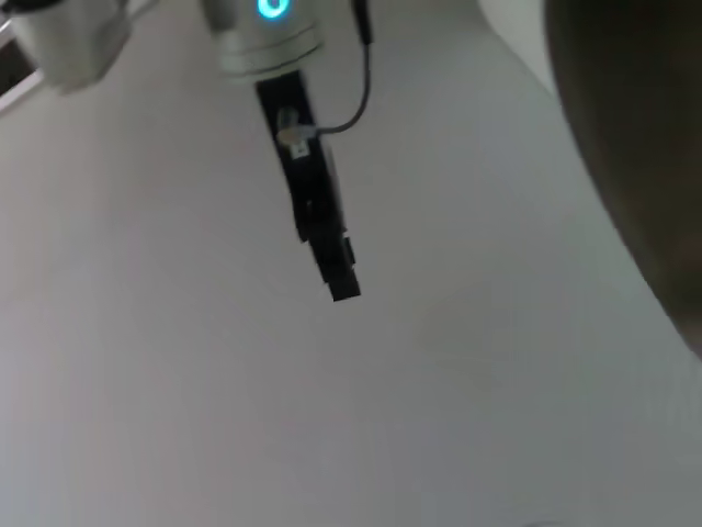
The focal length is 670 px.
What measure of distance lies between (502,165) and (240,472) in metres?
0.268

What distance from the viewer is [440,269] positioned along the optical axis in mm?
444

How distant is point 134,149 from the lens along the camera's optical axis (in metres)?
0.491

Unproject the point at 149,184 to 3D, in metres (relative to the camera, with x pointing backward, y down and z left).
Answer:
(-0.485, -0.059, 0.140)

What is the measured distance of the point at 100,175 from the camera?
0.492 m

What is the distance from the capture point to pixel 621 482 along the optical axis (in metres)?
0.402

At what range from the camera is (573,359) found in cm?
41.9

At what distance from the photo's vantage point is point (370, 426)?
17.06 inches

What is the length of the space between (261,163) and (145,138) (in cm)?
9.0

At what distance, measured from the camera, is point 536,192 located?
1.453 ft

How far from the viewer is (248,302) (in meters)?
0.460

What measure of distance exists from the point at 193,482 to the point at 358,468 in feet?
0.362

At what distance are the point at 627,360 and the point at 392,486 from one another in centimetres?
16.6

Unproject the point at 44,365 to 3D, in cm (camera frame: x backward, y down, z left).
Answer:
(-47.5, 7.0, 21.1)

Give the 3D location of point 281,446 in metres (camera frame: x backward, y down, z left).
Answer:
(-0.440, 0.118, 0.041)

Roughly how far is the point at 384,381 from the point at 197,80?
0.839 ft

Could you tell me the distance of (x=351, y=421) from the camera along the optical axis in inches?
17.15

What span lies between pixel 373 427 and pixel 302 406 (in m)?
0.049
